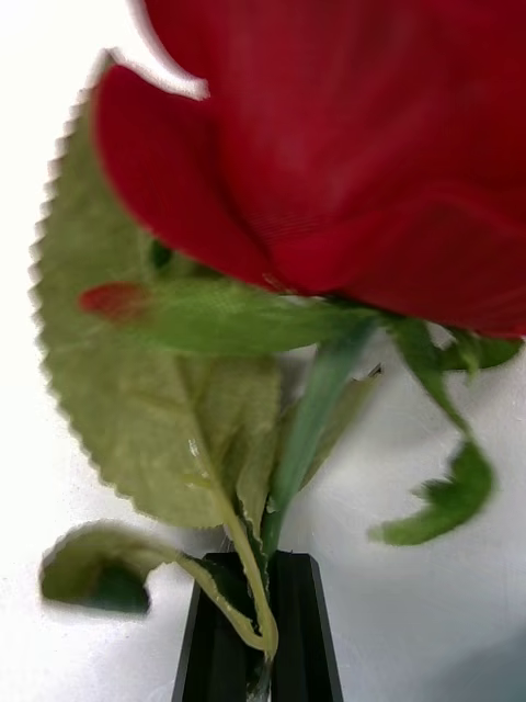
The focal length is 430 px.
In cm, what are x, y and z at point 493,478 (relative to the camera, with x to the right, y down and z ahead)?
(5.5, 3.0, 10.0)

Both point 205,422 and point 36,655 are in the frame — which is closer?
point 205,422

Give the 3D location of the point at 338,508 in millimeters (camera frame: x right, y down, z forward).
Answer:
(18, 37, 102)

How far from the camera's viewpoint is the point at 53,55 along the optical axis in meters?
0.090

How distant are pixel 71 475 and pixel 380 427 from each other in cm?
7.4

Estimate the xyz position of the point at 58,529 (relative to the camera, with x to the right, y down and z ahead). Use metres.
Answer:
(-0.049, 0.043, 0.104)

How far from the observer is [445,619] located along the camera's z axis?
0.345ft

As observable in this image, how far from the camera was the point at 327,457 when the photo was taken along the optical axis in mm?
100

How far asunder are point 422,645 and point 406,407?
0.202 ft

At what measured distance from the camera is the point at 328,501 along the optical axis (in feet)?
0.335

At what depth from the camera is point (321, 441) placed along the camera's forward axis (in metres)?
0.099

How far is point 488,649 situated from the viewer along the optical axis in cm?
10.6

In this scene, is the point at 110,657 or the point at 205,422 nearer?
the point at 205,422

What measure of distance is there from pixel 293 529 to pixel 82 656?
0.064 meters

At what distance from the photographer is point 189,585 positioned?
0.343 ft

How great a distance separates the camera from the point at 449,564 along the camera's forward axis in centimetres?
10.3

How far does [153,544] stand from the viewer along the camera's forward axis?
9.7 centimetres

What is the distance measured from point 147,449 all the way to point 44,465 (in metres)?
0.034

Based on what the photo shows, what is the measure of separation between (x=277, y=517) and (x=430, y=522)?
3.7 cm

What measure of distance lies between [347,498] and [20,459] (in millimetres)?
79
